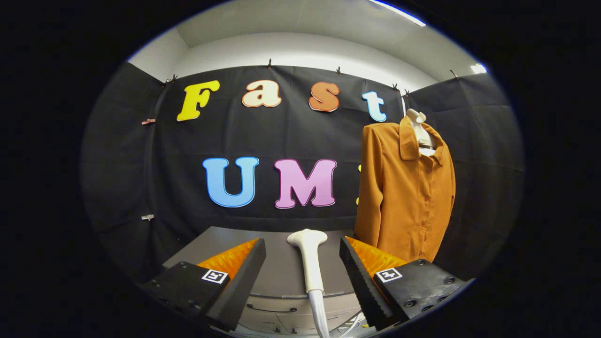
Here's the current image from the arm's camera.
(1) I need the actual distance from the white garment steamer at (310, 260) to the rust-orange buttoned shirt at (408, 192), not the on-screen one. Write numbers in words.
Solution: twelve inches
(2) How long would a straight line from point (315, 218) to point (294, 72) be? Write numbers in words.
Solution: forty-two inches
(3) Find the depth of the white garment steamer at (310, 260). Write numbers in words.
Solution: eleven inches
